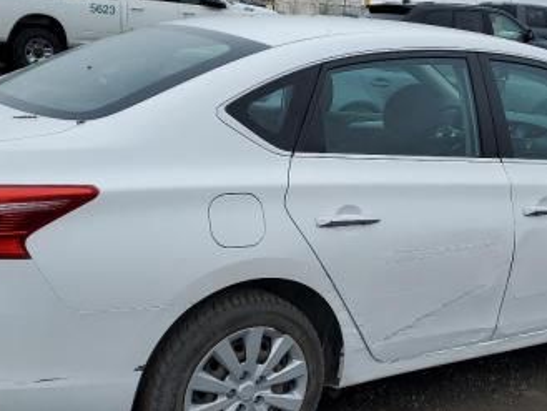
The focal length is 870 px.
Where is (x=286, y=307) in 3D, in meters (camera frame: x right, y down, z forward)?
(0.05, 0.36, 3.12)

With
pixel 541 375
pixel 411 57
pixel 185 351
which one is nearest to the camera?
pixel 185 351

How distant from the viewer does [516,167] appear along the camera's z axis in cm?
369

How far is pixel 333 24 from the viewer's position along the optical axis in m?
3.77

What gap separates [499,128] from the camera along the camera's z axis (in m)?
3.71

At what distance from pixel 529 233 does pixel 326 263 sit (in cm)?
104

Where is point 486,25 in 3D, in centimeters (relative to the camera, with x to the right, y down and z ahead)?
(375, -316, 1531)

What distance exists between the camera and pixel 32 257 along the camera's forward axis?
105 inches

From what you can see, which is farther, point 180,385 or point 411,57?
point 411,57

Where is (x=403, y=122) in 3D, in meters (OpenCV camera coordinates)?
(0.52, -0.33, 3.51)

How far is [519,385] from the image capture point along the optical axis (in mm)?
4123

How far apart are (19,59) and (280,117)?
12.1 metres

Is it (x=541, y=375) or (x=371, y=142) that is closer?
(x=371, y=142)

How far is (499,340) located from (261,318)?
128 cm

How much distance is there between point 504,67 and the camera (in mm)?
3809

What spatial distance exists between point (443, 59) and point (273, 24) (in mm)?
736

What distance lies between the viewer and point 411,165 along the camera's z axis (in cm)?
340

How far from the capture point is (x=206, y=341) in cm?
297

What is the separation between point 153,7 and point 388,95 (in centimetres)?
1250

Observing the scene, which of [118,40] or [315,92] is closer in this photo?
[315,92]

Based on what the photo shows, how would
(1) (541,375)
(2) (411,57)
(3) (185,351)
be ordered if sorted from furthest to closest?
(1) (541,375)
(2) (411,57)
(3) (185,351)

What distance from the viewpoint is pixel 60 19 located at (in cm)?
1458

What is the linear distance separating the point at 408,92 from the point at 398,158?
323 mm
